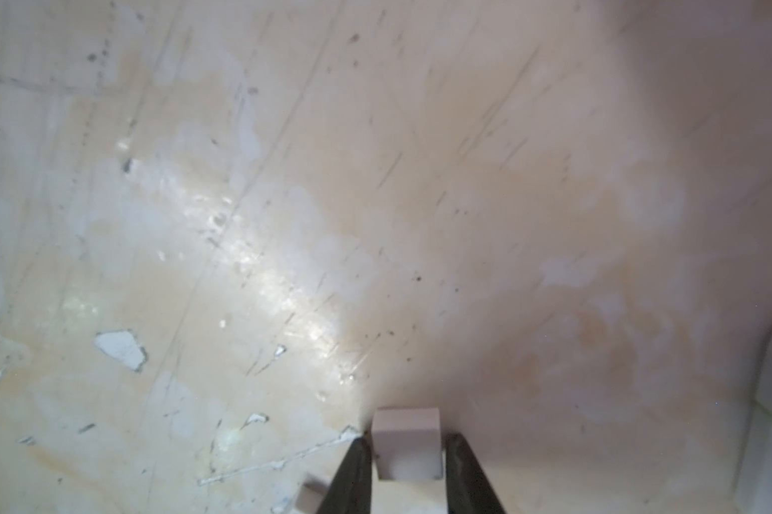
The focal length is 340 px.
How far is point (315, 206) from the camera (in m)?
0.075
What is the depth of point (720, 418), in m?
0.088
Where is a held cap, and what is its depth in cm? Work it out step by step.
Location: (407, 424)
Opposite edges: (404, 407), (409, 481)
Apparent size = sqrt((409 - 404)**2 + (481 - 407)**2) = 74 px
True size ~ 1.9 cm
Distance = focal length * true size / apparent size = 340 * 1.9 / 74 = 8.7 cm
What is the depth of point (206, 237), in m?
0.079
